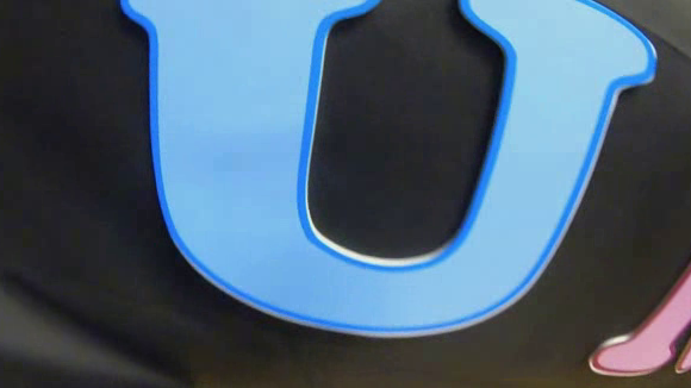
Question: I'd like the distance from the camera to the spot at pixel (x=423, y=141). Report lengths in m.
Answer: Approximately 0.236 m

Question: How far does the camera sit from the spot at pixel (x=612, y=321) in m?
Answer: Approximately 0.266 m

Question: Camera-to-spot at pixel (x=49, y=80) range in m?
Answer: Approximately 0.247 m

Question: For this image, determine the depth of the spot at pixel (x=179, y=239). Report lengths in m.
Answer: Approximately 0.294 m

